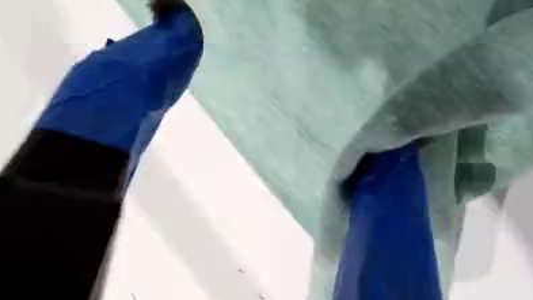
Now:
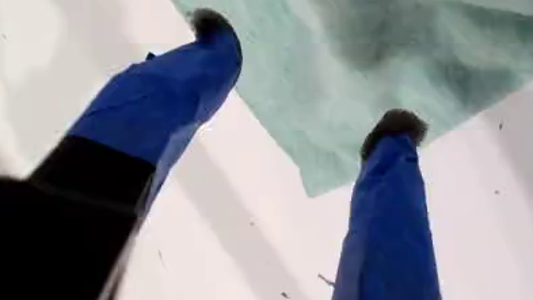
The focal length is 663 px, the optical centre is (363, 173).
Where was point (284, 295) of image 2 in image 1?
out of view
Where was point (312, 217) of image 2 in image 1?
[310, 268]
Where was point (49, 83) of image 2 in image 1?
out of view
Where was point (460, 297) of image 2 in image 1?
out of view
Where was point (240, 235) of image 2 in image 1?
[224, 282]
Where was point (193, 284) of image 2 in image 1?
out of view
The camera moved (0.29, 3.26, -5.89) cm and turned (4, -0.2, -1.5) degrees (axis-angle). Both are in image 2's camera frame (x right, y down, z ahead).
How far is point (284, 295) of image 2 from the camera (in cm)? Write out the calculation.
In image 1: out of view, so can't triangulate
Estimated depth ≈ 34.3 cm
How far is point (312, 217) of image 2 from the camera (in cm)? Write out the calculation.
In image 1: (310, 268)
Lens distortion: small
Corrected for the turn = (310, 268) rotated by (-4, 0.2, 1.5) degrees = (309, 314)
Parallax in y = 314 - 217 = 97 px
Pixels from centre = 314 - 173 = 141 px
Depth = (focal length · move down - pixels from centre · move ahead) / parallax = (663 · 3.26 - 141 · (-5.89)) / 97 = (2161.38 - (-830.49)) / 97 = 2991.87 / 97 = 30.8 cm
